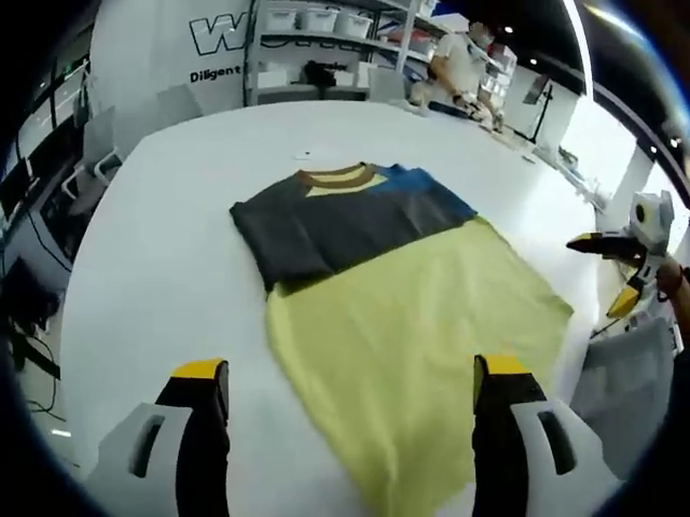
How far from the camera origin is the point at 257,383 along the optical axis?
0.145 metres

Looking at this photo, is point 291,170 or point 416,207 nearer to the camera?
point 416,207

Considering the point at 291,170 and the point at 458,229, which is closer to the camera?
the point at 458,229

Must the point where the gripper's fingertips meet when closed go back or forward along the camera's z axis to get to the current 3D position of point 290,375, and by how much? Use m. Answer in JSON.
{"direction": "forward", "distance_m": 0.030}

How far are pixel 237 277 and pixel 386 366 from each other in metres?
0.161

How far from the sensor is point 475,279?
24.6 cm

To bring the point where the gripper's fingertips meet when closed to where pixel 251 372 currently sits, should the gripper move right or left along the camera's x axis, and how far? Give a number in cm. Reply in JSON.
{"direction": "left", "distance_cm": 7.4}

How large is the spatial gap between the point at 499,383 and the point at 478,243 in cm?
26.8

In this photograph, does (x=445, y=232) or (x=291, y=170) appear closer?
(x=445, y=232)

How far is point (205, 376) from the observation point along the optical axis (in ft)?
0.247

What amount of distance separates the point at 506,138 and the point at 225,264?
1.694 meters

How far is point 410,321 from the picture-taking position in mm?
199

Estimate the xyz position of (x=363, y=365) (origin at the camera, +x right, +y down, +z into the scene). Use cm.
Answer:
(1.1, 8.5, 16.8)

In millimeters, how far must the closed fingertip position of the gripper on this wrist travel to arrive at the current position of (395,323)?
84

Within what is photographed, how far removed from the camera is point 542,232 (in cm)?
37.2

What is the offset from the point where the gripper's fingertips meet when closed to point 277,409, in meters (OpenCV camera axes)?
(-0.051, 0.061, 0.011)

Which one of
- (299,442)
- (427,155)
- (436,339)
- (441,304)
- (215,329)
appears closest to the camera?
(299,442)

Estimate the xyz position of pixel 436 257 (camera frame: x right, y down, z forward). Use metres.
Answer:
(0.102, 0.000, 0.260)

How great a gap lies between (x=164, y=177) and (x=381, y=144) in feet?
1.595

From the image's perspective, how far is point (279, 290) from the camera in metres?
0.200

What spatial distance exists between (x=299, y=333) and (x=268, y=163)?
317 mm

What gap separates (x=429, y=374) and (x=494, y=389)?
0.111 m

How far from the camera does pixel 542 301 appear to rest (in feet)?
0.782

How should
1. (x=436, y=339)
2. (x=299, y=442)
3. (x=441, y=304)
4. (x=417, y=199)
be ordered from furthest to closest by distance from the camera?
(x=417, y=199) > (x=441, y=304) > (x=436, y=339) > (x=299, y=442)

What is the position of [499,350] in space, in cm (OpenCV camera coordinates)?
(15.5, 9.6, 18.6)

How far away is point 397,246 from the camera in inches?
10.21

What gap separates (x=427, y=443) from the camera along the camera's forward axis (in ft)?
0.415
